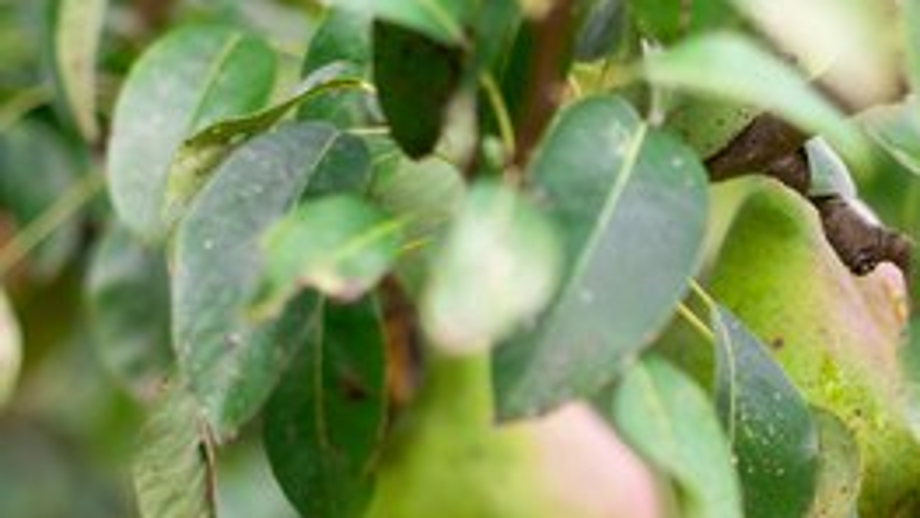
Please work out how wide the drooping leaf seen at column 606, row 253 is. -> 3.2 centimetres.
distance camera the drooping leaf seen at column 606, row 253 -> 62.5 centimetres.
